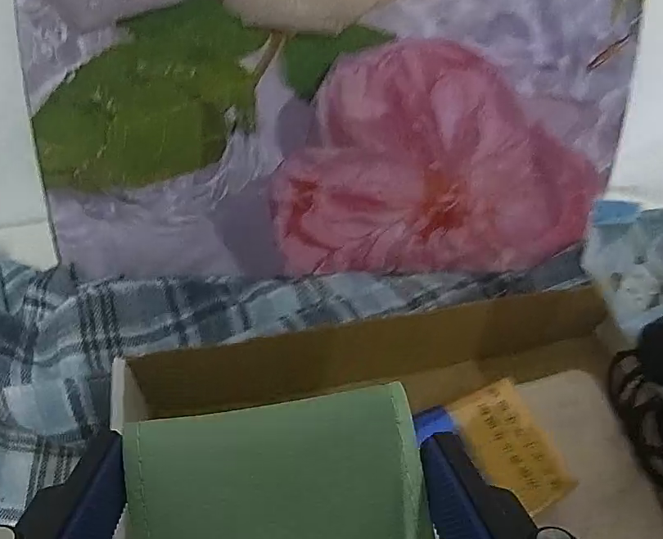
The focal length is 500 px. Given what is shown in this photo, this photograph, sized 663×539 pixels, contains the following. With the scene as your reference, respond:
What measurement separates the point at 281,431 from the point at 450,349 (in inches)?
4.52

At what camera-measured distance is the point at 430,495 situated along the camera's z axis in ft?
0.33

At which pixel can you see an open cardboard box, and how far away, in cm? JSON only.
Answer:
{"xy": [358, 356], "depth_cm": 19.0}

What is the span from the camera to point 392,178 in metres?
0.23

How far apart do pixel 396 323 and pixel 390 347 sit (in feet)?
0.04

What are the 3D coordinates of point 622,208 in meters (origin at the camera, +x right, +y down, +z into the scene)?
(0.084, -0.019, 0.127)

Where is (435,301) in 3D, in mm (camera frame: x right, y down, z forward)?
(50, 15, 236)

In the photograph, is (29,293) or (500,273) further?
(500,273)

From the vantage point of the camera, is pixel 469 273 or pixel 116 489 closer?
pixel 116 489

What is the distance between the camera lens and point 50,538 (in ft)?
0.21

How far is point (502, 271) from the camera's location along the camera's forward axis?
0.866 feet

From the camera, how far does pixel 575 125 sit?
8.93 inches

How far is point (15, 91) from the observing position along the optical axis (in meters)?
0.20

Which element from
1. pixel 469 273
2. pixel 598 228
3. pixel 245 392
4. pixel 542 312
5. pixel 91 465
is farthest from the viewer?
pixel 469 273

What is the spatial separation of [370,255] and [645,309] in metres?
0.15

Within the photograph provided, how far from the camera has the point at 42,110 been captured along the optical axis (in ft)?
0.60

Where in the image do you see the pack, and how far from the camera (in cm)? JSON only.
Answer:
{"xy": [661, 278], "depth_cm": 11.9}

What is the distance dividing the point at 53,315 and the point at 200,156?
9.4cm

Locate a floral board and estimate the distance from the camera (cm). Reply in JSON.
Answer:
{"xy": [326, 24], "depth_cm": 18.7}

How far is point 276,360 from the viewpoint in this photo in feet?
0.58
